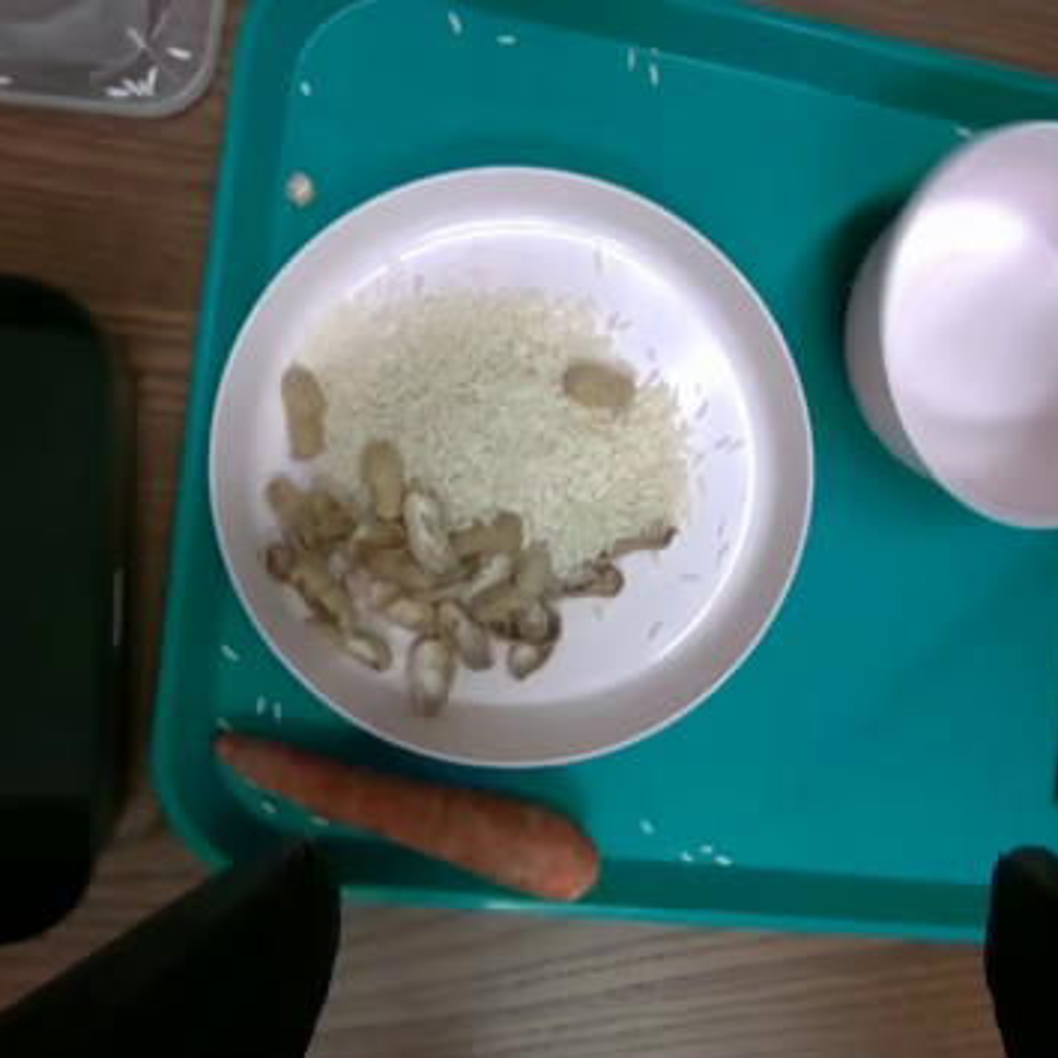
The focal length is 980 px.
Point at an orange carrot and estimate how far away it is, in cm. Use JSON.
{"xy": [494, 835], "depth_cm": 30.4}
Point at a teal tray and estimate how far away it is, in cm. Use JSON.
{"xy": [853, 775], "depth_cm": 35.1}
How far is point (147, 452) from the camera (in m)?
0.30
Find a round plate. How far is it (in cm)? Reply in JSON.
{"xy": [539, 228], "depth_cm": 30.7}
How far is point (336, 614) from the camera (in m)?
0.30
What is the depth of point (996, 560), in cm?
35.5
